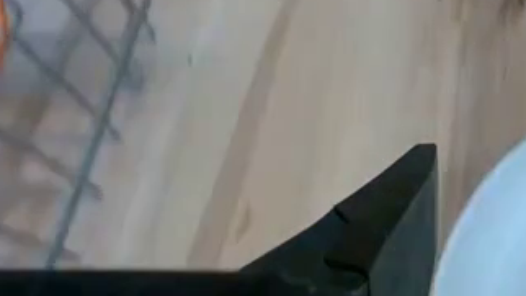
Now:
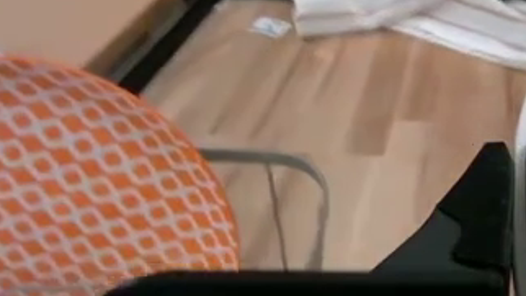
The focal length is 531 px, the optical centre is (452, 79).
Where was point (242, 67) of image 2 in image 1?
out of view
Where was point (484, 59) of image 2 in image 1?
out of view
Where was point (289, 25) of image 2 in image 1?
out of view
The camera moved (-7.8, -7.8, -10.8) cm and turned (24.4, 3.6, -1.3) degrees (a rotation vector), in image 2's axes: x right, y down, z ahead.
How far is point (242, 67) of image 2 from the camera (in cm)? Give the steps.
Match in image 1: out of view, so can't triangulate
Estimated depth ≈ 61.3 cm
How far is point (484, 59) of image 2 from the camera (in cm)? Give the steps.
Match in image 1: out of view, so can't triangulate
Estimated depth ≈ 64.3 cm
